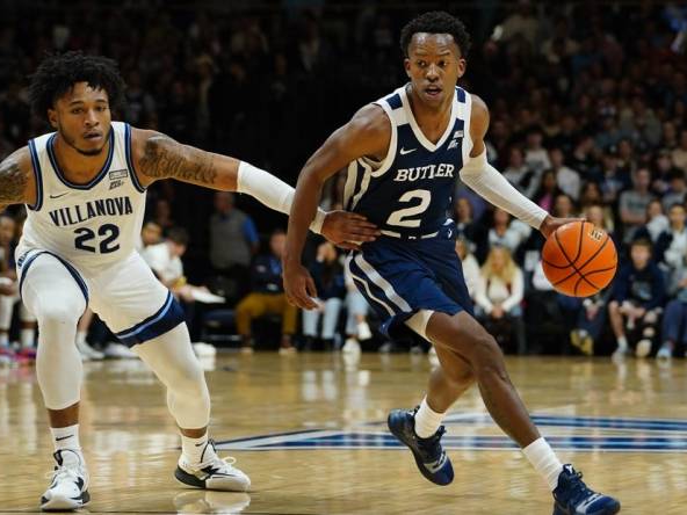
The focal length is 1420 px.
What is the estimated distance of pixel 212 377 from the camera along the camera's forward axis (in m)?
12.1

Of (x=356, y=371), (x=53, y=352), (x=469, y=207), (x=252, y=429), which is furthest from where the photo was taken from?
(x=469, y=207)

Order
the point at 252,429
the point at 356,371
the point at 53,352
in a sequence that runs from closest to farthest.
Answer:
the point at 53,352 < the point at 252,429 < the point at 356,371

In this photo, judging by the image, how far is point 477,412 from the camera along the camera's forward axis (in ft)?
29.8

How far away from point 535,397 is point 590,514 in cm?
526

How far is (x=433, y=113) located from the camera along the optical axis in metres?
5.73

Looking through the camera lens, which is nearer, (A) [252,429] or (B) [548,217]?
(B) [548,217]

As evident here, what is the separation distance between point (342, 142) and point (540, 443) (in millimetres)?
1386

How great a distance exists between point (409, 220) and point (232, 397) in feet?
15.3

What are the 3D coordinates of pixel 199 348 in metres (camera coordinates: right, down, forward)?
(-1.52, 0.96, 14.89)

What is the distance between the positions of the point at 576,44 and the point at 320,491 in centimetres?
1332

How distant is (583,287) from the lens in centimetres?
609

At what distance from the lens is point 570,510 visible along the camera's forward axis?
495 cm

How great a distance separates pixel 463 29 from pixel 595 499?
6.58ft

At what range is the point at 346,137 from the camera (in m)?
5.55

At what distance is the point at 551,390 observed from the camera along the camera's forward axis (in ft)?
35.1

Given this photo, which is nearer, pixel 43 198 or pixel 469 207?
pixel 43 198

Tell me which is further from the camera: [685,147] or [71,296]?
[685,147]

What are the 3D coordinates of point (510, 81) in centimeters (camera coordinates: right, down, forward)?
(208, -220, 1781)

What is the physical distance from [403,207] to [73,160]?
4.40ft

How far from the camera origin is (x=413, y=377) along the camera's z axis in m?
12.1

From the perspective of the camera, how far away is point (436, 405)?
6020 mm

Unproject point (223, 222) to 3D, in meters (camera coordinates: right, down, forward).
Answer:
(-1.41, -0.41, 16.60)
